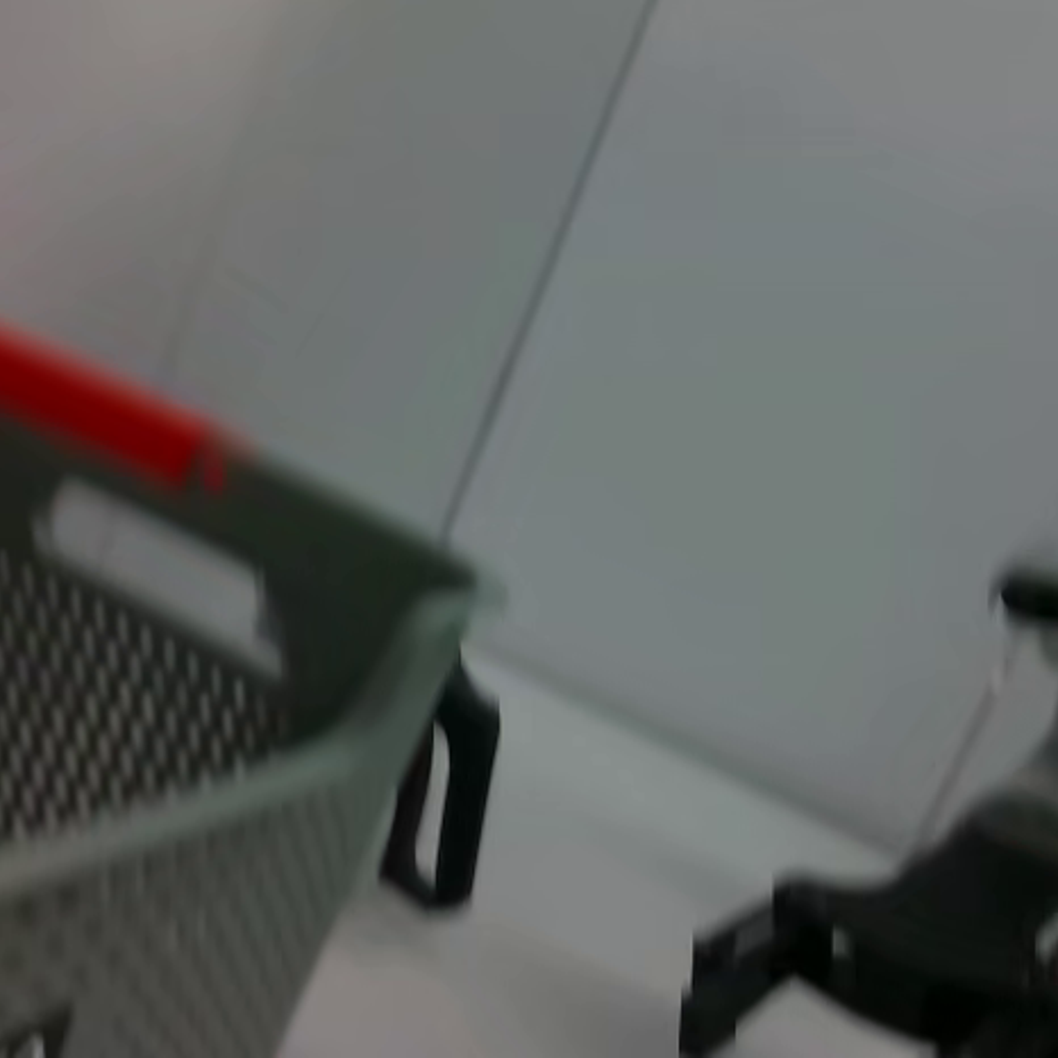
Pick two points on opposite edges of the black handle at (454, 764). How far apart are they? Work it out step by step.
True size ≈ 9.7 cm
Edge pixels: (420, 906), (474, 683)
Apparent size = √((474 - 420)² + (906 - 683)²) = 229 px
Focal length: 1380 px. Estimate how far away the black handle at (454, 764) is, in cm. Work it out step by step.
Distance = focal length · true size / apparent size = 1380 · 9.7 / 229 = 58.5 cm
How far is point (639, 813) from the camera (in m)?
0.759
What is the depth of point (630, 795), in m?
0.781
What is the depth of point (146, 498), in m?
0.450
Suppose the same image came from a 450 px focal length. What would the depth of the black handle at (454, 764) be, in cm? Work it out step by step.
Distance = focal length · true size / apparent size = 450 · 9.7 / 229 = 19.1 cm
